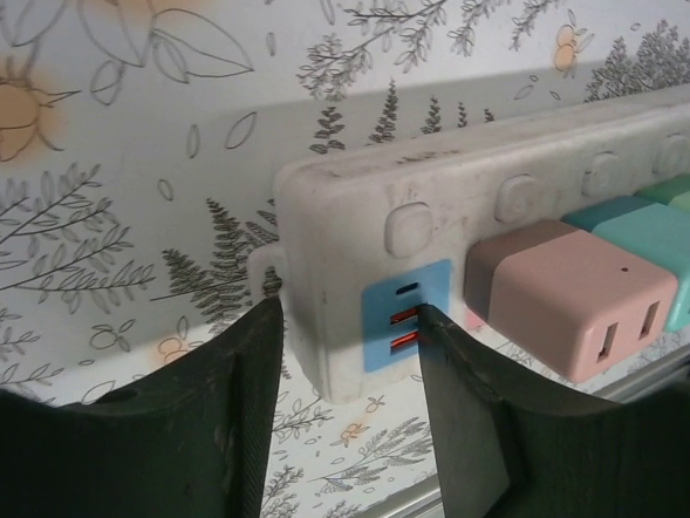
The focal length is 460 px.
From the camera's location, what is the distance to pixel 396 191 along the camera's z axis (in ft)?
0.417

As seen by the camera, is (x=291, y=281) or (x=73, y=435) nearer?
(x=73, y=435)

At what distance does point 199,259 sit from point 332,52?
73mm

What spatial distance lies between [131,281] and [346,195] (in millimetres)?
67

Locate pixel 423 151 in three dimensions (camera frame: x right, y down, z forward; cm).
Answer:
(2.4, -3.3, 14.2)

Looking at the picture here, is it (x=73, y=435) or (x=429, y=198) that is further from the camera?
(x=429, y=198)

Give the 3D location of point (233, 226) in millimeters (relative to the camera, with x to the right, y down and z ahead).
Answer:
(-34, -10, 140)

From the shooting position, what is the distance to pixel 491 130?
0.160m

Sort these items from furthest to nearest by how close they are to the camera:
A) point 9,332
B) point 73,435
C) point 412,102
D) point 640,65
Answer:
point 640,65 → point 412,102 → point 9,332 → point 73,435

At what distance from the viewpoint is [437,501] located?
27.9 cm

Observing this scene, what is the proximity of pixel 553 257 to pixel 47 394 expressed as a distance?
0.157 m

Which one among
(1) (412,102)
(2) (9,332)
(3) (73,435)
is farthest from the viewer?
(1) (412,102)

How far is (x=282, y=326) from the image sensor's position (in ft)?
0.473

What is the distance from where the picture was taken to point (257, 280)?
0.152 m

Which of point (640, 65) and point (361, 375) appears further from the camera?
point (640, 65)

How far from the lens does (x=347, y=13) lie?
0.129m

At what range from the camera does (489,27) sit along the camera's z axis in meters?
0.153

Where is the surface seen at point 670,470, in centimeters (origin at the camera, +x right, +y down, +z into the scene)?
(2.5, 1.6, 3.5)

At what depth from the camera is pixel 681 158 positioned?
7.27 inches

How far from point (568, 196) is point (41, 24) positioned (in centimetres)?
16.1

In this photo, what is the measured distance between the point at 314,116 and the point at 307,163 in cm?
1.4

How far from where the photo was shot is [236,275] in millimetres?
147

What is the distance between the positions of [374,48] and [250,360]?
0.098 metres
